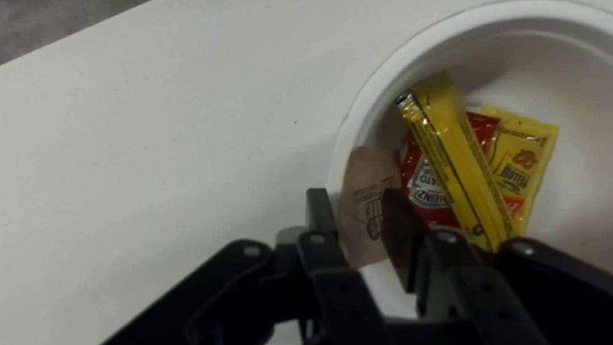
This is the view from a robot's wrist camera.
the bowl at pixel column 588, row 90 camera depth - 203 millimetres.
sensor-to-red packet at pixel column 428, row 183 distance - 216 millimetres.
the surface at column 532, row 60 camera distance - 201 millimetres.
